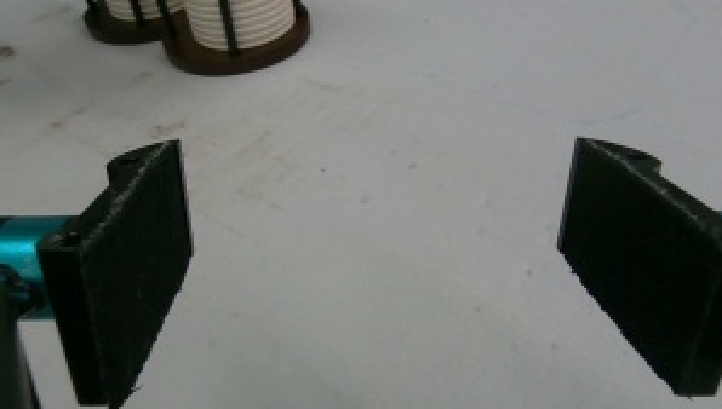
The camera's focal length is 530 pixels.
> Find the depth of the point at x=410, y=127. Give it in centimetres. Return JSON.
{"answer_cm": 28.9}
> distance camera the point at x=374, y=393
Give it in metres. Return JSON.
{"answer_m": 0.180}
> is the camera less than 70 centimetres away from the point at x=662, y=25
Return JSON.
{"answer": true}
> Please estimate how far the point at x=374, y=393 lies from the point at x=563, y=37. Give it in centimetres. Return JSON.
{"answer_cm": 27.3}
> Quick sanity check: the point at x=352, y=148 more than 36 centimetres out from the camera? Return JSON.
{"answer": false}
